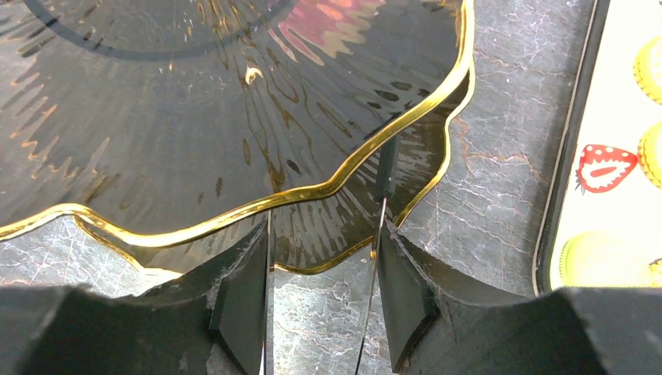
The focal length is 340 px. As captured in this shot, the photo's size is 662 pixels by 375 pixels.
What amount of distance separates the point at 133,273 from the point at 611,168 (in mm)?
296

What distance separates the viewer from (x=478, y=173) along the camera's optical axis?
0.207 metres

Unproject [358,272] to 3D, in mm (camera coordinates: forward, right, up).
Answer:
(200, 17, -49)

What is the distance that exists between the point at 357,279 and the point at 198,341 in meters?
0.148

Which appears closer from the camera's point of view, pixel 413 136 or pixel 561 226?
pixel 413 136

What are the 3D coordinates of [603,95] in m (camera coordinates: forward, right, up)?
(0.208, 0.170, 0.058)

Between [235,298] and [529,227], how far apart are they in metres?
0.186

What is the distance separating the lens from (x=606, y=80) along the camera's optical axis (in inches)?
8.23

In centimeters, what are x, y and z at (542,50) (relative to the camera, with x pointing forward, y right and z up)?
(21.9, 14.0, 9.0)

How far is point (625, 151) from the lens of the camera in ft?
0.664

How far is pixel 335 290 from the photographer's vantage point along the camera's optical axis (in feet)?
0.652

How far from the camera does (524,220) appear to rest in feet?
0.662

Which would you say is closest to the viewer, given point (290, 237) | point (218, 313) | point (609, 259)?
point (218, 313)

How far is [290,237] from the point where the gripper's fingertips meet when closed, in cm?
2.3

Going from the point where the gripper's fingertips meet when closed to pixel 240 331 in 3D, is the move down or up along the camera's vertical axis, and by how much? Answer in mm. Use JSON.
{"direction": "down", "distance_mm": 19}

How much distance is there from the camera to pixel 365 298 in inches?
7.78

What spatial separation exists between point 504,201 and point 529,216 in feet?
0.055

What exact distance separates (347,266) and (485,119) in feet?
0.413

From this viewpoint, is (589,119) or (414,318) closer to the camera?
(414,318)

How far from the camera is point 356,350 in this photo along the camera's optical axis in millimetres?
193

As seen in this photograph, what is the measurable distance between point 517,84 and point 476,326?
8.39 inches

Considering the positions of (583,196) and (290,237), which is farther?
(583,196)

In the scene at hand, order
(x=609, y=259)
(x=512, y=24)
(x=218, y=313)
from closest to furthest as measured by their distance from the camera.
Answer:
1. (x=218, y=313)
2. (x=609, y=259)
3. (x=512, y=24)

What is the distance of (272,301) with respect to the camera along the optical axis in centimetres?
19.8

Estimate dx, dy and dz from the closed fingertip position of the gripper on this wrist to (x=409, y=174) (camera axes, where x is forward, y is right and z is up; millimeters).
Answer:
(17, 41, 24)

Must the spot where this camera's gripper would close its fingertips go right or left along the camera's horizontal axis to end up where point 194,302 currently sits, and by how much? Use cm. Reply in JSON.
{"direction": "left", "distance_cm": 2.3}

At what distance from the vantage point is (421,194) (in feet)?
0.545
